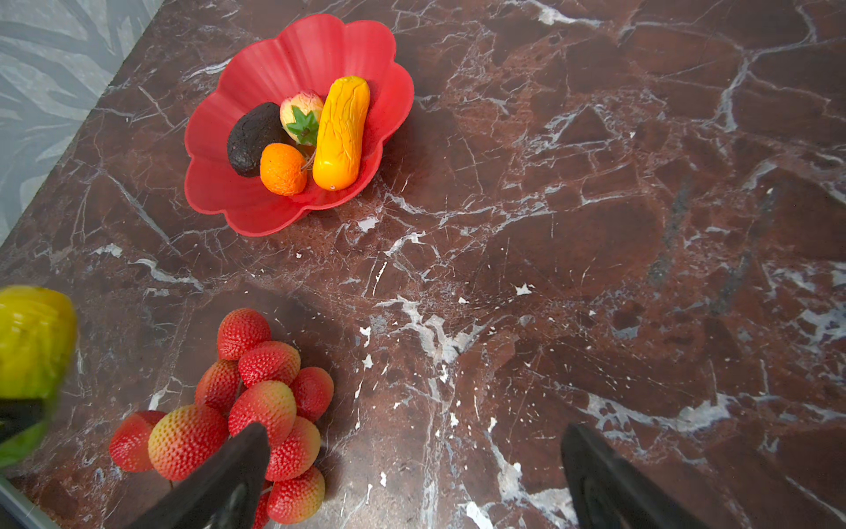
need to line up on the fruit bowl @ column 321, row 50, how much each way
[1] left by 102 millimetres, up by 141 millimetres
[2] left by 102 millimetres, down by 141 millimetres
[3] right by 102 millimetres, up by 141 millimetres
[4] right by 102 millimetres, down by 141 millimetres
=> [1]
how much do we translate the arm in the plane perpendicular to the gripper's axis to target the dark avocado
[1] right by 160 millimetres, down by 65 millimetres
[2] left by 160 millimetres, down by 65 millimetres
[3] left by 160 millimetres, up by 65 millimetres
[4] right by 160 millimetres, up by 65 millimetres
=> [3]
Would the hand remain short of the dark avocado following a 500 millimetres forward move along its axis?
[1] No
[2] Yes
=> [1]
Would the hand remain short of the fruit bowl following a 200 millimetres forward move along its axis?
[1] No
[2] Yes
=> [2]
